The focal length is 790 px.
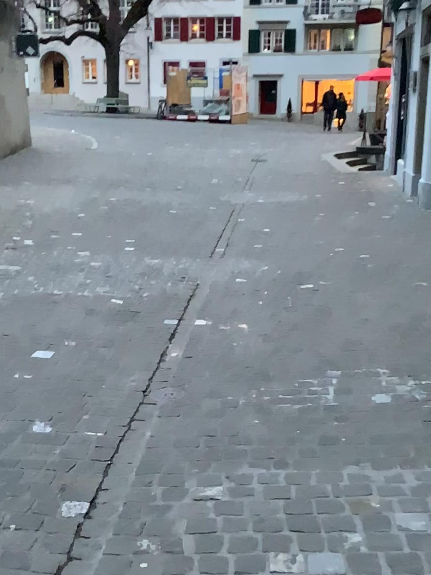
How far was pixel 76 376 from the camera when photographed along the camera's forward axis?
3788 millimetres

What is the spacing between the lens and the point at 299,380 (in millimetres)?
3694

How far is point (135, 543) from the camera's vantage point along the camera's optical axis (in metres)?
2.43

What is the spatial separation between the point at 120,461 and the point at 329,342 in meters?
1.58

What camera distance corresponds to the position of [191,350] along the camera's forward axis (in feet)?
13.6

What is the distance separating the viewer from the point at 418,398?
3.42m

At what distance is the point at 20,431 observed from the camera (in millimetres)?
3193

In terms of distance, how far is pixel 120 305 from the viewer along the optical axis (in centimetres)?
498

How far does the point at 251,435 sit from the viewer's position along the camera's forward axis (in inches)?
124

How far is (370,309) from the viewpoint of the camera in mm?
4719

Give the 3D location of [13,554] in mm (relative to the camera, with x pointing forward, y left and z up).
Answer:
(2366, 609, -804)

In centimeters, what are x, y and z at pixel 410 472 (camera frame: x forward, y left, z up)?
(278, -69, -65)

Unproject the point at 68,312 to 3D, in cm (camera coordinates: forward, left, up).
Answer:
(480, 90, -16)
